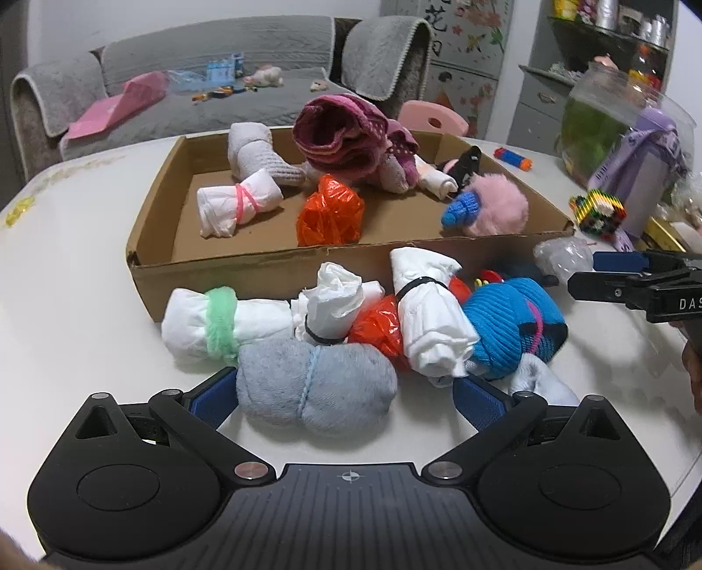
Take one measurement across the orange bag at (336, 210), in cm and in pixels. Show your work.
Actual size ≈ 4.2 cm
Edges: (300, 210), (364, 210)
Size in pixels = 364 - 300 = 64 px
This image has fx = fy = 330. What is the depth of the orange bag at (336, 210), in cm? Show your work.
Depth = focal length * actual size / size in pixels = 330 * 4.2 / 64 = 21.7 cm
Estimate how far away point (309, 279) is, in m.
0.173
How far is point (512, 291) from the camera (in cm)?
15.6
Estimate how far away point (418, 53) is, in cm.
90.7
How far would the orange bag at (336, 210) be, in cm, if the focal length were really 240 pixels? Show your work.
Depth = focal length * actual size / size in pixels = 240 * 4.2 / 64 = 15.8 cm
